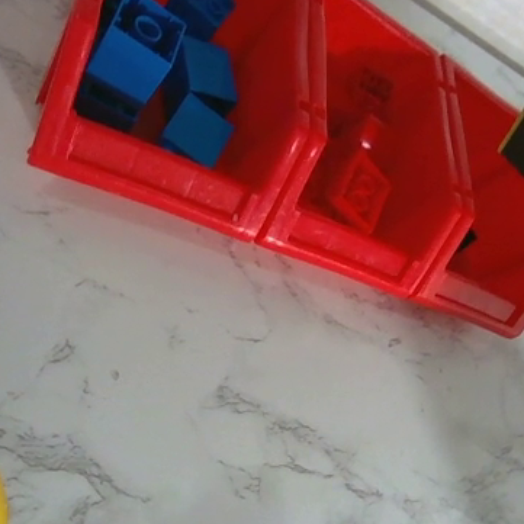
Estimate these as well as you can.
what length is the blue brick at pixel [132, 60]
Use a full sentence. Judging from the image, the blue brick at pixel [132, 60] is about 0.047 metres long.
